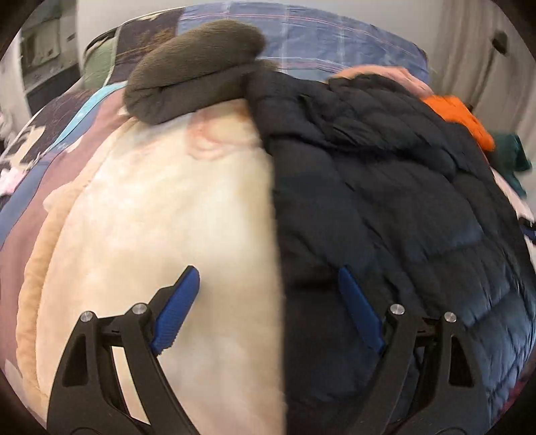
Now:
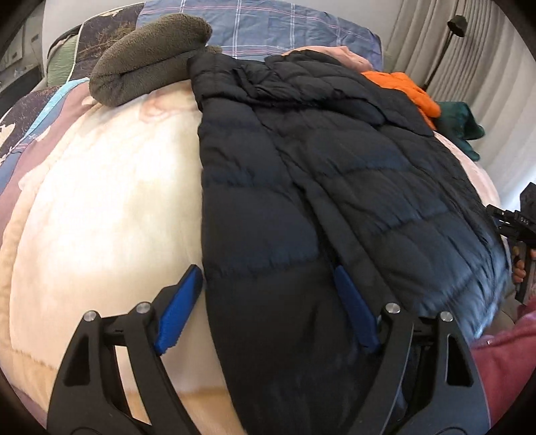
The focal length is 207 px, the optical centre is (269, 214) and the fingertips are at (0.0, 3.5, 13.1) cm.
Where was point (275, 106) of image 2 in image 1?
[353, 152]
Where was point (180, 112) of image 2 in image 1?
[238, 148]
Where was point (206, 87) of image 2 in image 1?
[274, 122]
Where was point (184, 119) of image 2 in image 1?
[245, 162]
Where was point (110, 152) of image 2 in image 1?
[151, 196]
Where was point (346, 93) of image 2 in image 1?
[426, 140]
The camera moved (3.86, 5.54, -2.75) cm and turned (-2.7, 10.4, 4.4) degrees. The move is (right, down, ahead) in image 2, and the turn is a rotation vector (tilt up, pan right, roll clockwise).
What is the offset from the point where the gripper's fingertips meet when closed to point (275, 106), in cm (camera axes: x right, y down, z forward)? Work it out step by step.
In image 1: (353, 152)
Lens distortion: too large to triangulate
Depth ≈ 22.9 cm
Right of the camera ≈ 0.7 cm
Down from the camera ≈ -13.2 cm
From the fingertips = (right, down, depth) - fingertips = (0.7, -13.2, 22.9) - (0.0, 3.5, 13.1) = (0.7, -16.7, 9.8) cm
Would the fingertips close on that exact spot? no
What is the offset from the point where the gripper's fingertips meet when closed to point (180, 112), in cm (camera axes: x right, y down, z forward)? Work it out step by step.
In image 1: (238, 148)
Lens distortion: too large to triangulate
Depth ≈ 22.5 cm
Right of the camera ≈ -11.4 cm
Down from the camera ≈ -13.1 cm
From the fingertips = (right, down, depth) - fingertips = (-11.4, -13.1, 22.5) - (0.0, 3.5, 13.1) = (-11.4, -16.6, 9.4) cm
Would the fingertips close on that exact spot? no
